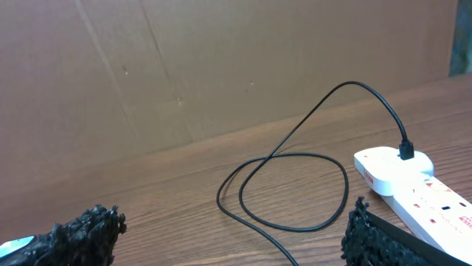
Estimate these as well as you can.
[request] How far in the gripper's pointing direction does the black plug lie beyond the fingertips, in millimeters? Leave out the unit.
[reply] 206
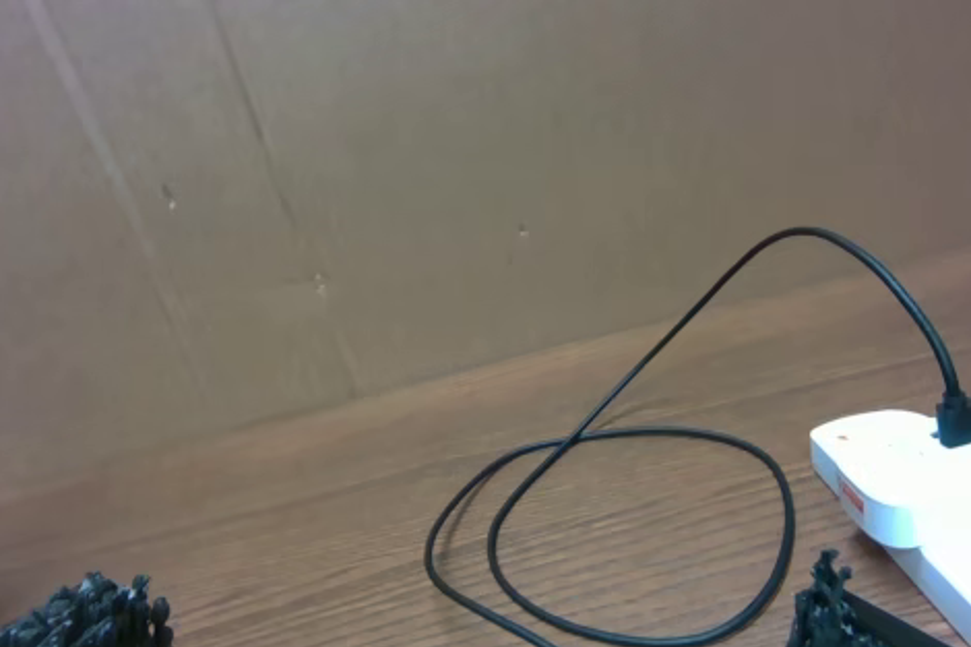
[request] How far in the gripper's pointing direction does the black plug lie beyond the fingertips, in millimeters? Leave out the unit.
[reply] 205
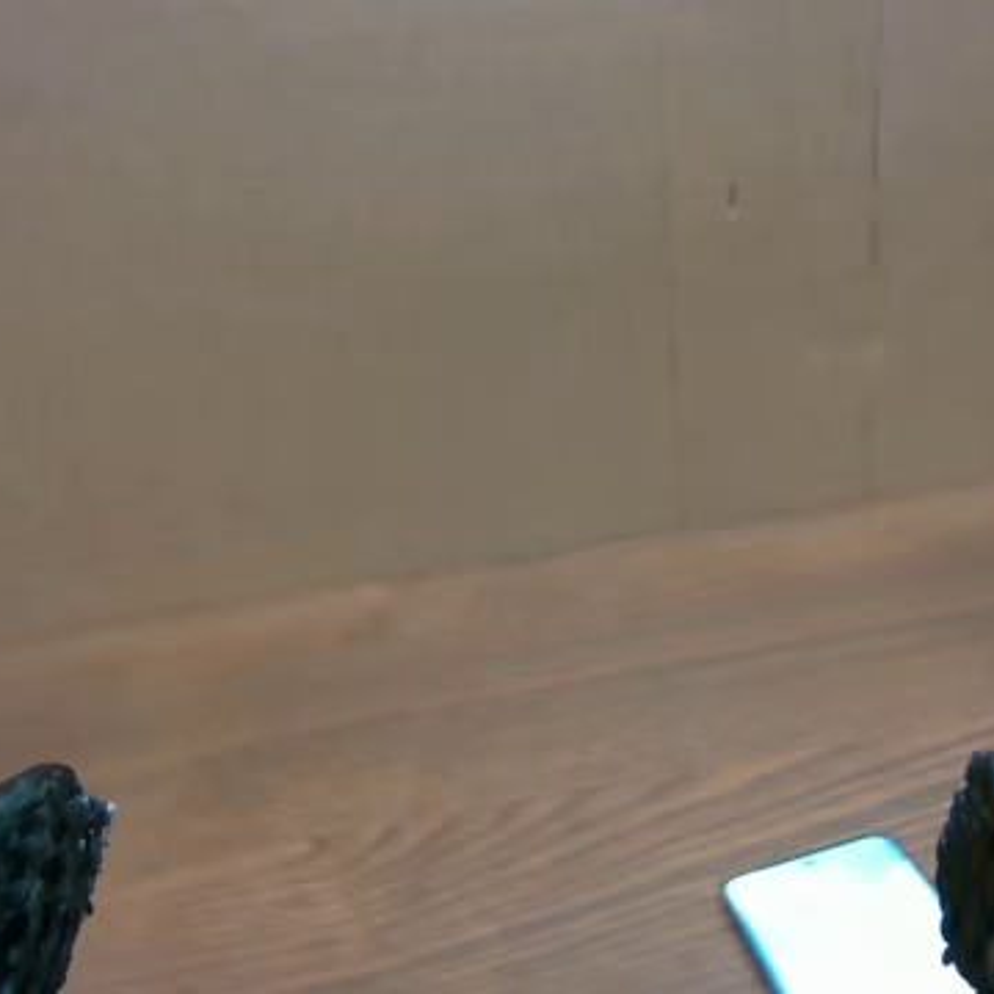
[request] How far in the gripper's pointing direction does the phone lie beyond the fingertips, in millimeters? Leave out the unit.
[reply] 169
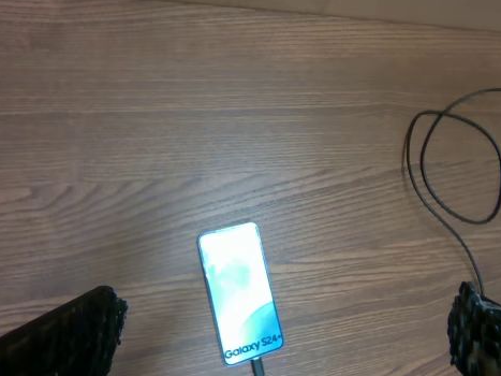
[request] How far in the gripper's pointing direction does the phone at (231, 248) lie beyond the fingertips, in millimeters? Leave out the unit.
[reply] 283
